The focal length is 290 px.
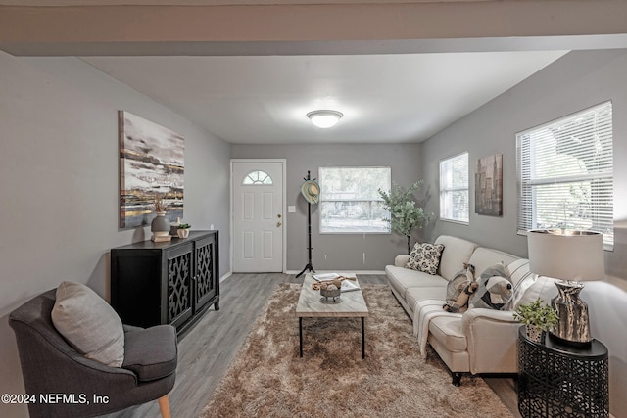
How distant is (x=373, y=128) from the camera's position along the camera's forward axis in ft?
14.1

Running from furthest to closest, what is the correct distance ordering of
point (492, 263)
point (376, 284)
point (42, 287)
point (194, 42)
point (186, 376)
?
point (376, 284), point (492, 263), point (186, 376), point (42, 287), point (194, 42)

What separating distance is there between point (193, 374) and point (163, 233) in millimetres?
1310

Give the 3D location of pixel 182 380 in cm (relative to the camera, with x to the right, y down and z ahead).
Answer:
(-102, 133, 223)

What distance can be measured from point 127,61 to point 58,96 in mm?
539

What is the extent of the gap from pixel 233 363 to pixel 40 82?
2.46 m

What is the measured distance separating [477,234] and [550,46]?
2379 mm

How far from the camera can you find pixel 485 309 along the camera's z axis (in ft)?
7.11

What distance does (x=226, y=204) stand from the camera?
527 cm

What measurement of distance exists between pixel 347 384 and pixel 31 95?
9.48ft

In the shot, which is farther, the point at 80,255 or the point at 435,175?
the point at 435,175

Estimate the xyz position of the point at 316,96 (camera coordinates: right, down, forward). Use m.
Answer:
(0.04, -1.16, 2.96)

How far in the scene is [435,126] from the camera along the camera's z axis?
13.9ft

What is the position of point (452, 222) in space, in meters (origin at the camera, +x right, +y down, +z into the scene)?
(2.05, 0.20, 4.24)

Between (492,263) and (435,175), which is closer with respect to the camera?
(492,263)

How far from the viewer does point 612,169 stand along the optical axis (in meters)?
1.84

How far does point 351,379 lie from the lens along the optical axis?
218 centimetres

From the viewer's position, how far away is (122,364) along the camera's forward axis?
1.62 metres

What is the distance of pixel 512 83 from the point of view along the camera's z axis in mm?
2689

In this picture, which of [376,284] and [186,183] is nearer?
[186,183]

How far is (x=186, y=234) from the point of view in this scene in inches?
122

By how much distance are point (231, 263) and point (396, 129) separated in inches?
148

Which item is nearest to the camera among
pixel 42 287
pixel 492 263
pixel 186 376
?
pixel 42 287
